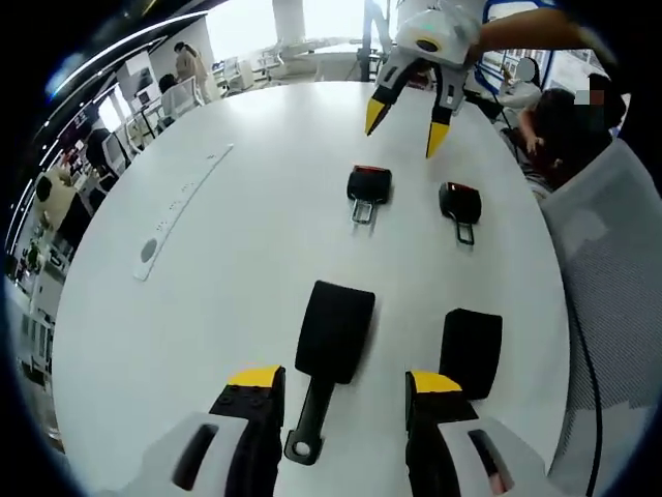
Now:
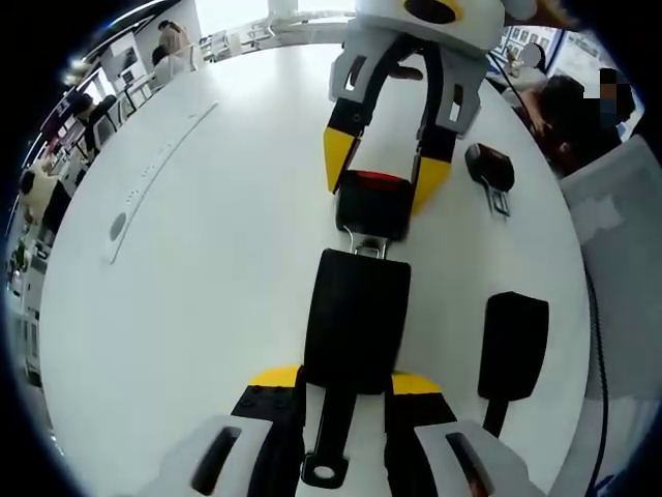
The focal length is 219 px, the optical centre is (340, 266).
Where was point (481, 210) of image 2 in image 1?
[447, 240]
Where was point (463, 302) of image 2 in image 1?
[423, 317]
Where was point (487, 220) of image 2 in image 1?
[452, 248]
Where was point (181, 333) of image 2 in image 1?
[206, 334]
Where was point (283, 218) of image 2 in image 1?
[287, 253]
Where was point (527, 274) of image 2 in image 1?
[489, 294]
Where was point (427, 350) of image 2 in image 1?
[390, 352]
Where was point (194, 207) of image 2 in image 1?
[219, 239]
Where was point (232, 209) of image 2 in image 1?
[248, 244]
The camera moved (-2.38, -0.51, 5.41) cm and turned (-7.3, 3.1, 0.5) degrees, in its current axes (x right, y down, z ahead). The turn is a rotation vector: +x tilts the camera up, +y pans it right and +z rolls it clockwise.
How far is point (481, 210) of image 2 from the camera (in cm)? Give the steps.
In image 1: (447, 240)
Lens distortion: too large to triangulate
Depth ≈ 16.5 cm
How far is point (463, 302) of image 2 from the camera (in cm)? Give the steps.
In image 1: (423, 317)
Lens distortion: too large to triangulate
Depth ≈ 13.7 cm
